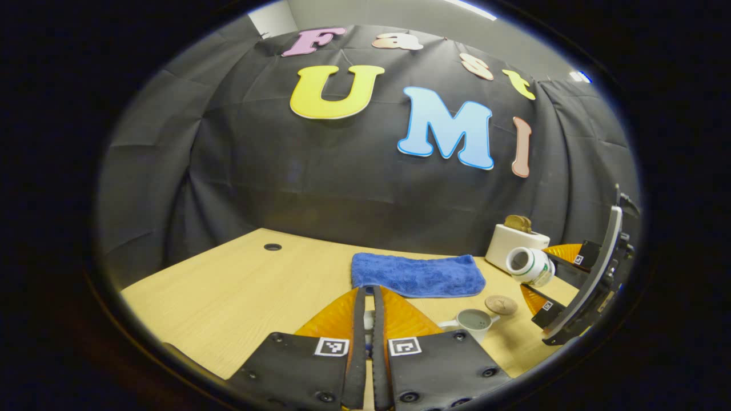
[request] When you look at this picture and think about how far things are from the camera, which would you say is nearer, the coaster near (501, 304) or the wooden table near (240, 297)?
[reply] The wooden table is the nearer one.
[request] Depth reading at the blue towel near (417, 275)?
[reply] The camera is 401 millimeters from the blue towel near (417, 275).
[request] Give the depth of the spot at (243, 260) relative to the camera.
[reply] About 369 millimeters from the camera.
[request] At what distance from the camera does the spot at (348, 72) appear?
[reply] It's about 522 millimeters away.
